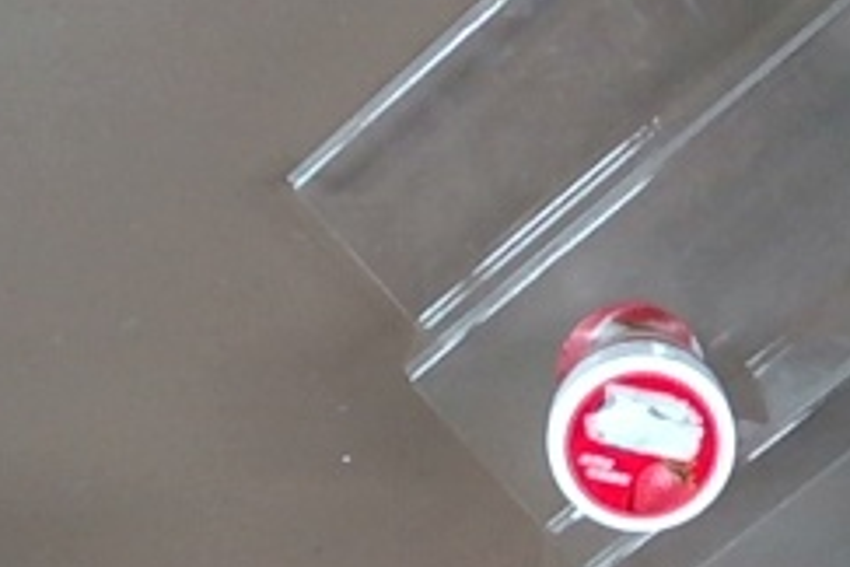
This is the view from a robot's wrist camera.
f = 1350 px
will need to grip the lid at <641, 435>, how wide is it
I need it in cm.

About 5.4 centimeters

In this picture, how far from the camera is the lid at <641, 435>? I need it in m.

About 0.392 meters

